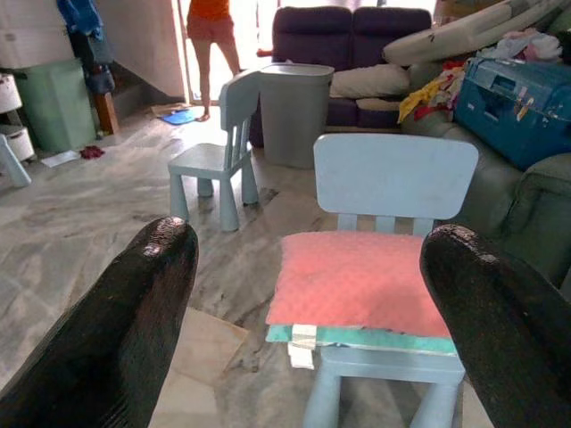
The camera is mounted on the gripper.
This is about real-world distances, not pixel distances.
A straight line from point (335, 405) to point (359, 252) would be 35.9 centimetres long.
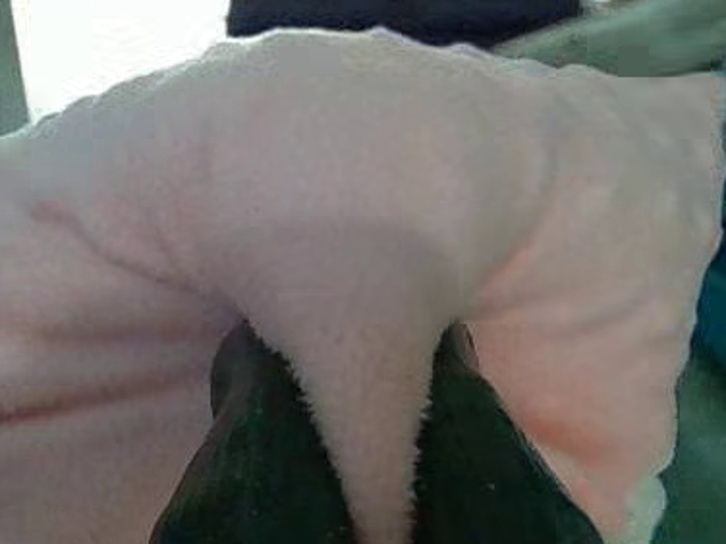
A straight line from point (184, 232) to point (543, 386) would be 5.7 centimetres long.
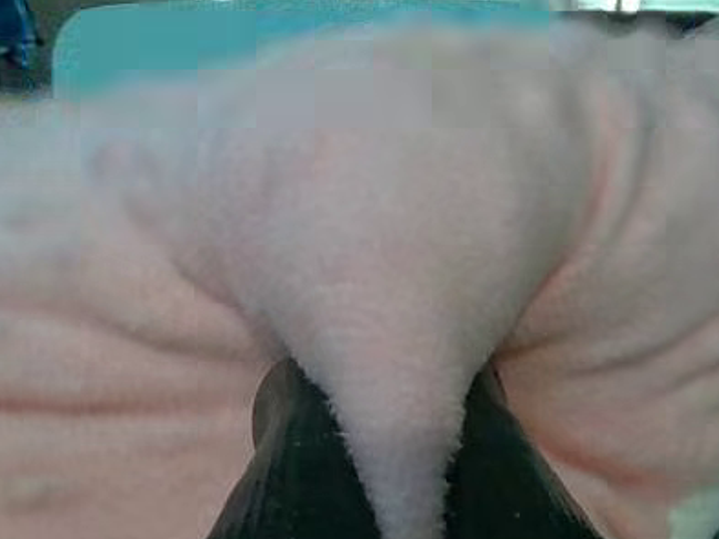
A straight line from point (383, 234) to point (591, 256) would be 3.9 centimetres long.
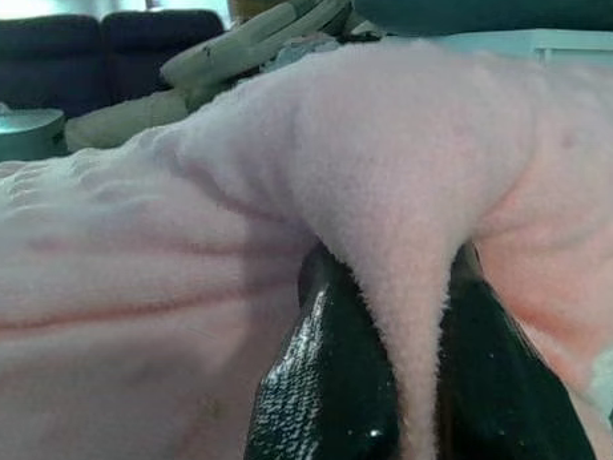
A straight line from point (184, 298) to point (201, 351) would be 1.2 centimetres long.
